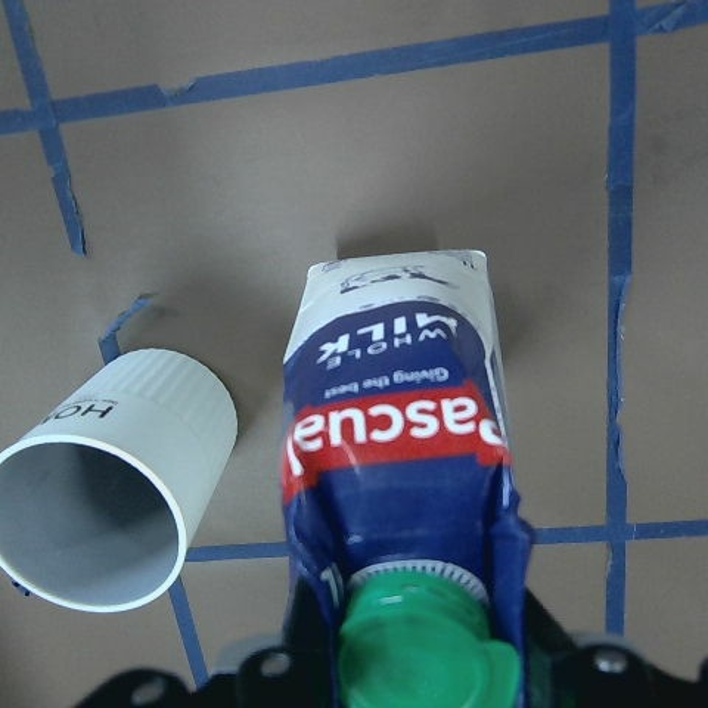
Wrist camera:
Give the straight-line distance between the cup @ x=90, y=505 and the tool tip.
~21.8 centimeters

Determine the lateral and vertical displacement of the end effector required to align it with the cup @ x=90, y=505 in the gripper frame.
14.0 centimeters to the left, then 3.3 centimeters down

